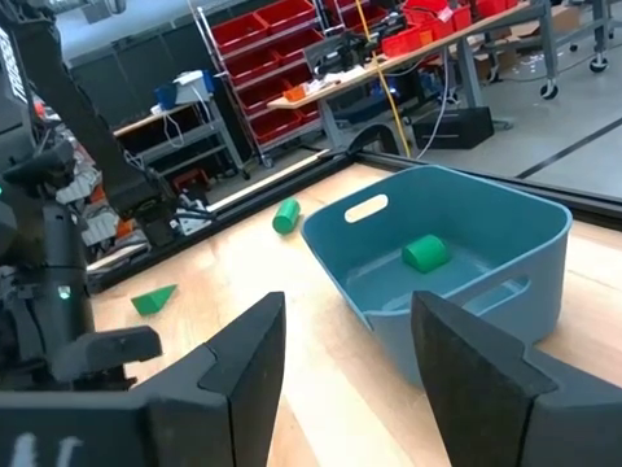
[request] Distance from camera: which is greater, pixel x=126, y=204 or pixel x=270, y=20?
[reply] pixel x=270, y=20
[request] From the camera's point of view, is pixel x=398, y=101 more than 700cm away? Answer yes or no.
[reply] no
[request] ok so pixel x=538, y=153 and pixel x=445, y=254, which one is further away from the camera in this shot
[reply] pixel x=538, y=153
[request] Distance of pixel x=375, y=280 from the lens? A rough figure will do.
[reply] approx. 41cm
